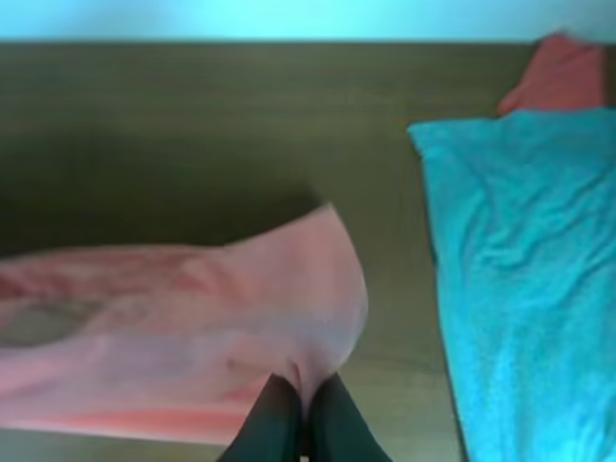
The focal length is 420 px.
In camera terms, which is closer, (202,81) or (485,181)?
(485,181)

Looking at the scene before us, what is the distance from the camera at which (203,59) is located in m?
0.566

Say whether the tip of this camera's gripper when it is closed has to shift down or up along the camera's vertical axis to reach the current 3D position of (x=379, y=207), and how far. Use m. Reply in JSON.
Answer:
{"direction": "up", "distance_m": 0.062}

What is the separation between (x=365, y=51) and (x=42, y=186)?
0.452 meters

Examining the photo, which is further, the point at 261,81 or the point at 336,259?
the point at 261,81

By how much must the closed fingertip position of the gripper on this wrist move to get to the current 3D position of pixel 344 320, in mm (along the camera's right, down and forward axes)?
(41, 61, 355)

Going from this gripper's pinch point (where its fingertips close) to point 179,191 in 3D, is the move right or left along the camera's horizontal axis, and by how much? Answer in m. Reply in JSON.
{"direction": "left", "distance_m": 0.156}

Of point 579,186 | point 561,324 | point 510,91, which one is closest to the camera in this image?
point 561,324

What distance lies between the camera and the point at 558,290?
17.17 inches

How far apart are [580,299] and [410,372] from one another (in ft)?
0.629

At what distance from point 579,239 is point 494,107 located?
0.631ft

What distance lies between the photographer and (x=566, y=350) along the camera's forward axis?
0.416 metres

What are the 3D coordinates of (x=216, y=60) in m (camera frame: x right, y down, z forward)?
(-0.125, -0.232, 0.565)

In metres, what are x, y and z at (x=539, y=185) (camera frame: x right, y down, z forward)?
(0.263, -0.052, 0.474)

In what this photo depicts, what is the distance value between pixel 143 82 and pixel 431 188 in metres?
0.404

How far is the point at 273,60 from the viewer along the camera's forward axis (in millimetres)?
562

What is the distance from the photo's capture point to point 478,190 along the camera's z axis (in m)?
0.481

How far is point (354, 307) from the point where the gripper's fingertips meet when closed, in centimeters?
36.6

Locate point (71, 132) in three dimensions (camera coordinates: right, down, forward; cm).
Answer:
(-31.0, -12.8, 53.7)

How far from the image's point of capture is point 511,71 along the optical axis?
1.789 ft

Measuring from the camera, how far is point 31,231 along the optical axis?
1.624ft

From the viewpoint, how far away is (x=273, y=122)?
531 mm

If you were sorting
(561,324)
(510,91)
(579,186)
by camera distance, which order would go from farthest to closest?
(510,91), (579,186), (561,324)

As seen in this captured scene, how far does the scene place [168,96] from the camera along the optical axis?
54.9 cm

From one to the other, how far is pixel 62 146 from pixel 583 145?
25.31 inches

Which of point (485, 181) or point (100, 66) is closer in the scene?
point (485, 181)

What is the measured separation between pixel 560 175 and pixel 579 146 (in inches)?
1.91
